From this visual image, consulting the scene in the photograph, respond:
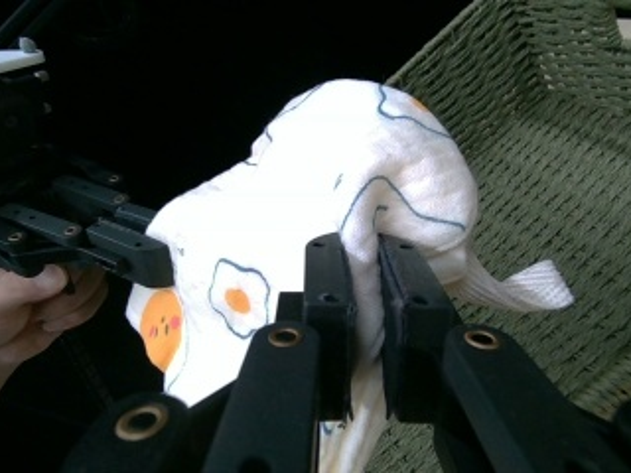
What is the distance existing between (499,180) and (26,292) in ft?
1.14

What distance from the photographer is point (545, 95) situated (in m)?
0.38

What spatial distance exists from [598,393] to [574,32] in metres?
0.28

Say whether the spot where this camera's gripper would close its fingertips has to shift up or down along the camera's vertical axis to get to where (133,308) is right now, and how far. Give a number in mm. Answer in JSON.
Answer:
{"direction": "down", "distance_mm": 29}

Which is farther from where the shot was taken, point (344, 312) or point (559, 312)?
point (559, 312)

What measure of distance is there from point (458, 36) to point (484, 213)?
0.467 feet

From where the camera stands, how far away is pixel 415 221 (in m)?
0.11

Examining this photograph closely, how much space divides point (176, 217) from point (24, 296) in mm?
109

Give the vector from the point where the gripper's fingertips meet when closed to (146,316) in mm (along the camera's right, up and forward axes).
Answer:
(-88, -31, 90)

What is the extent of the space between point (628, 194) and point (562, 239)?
51 millimetres

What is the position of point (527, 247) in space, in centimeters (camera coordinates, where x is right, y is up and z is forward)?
(15.5, -0.8, 31.2)

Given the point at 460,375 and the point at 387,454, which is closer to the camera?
the point at 460,375

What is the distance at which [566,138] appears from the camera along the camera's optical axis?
345mm

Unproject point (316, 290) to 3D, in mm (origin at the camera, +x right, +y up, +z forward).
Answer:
(0, -10, 80)

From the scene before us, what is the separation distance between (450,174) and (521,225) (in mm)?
245

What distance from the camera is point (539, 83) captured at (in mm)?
380

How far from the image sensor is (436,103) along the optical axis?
1.166 ft

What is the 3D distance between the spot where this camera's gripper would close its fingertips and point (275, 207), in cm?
3.4

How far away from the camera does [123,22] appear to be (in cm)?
74.0

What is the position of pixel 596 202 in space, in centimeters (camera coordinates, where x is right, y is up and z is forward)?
(19.8, 2.4, 30.0)

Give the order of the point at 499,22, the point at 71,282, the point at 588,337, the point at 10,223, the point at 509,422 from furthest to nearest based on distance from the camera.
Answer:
the point at 499,22 → the point at 588,337 → the point at 71,282 → the point at 10,223 → the point at 509,422

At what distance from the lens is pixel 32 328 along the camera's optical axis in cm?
26.1

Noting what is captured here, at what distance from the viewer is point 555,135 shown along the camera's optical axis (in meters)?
0.35

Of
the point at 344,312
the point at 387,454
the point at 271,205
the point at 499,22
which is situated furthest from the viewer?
the point at 499,22

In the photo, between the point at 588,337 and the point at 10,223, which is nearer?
the point at 10,223

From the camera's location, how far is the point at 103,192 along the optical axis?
219 mm

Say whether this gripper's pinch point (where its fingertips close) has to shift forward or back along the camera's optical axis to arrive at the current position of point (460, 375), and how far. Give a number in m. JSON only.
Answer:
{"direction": "back", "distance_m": 0.049}
